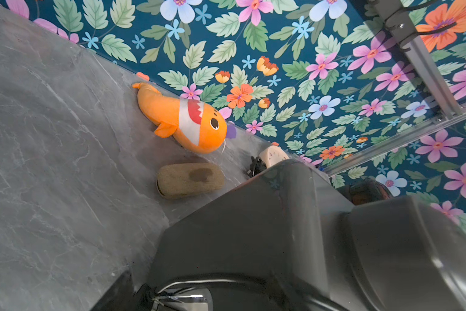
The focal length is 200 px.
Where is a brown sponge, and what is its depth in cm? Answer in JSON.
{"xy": [186, 180], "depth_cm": 39.7}
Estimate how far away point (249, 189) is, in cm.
20.2
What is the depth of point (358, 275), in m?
0.136
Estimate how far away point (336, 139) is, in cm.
75.9
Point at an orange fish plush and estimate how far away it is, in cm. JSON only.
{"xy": [188, 120], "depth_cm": 40.7}
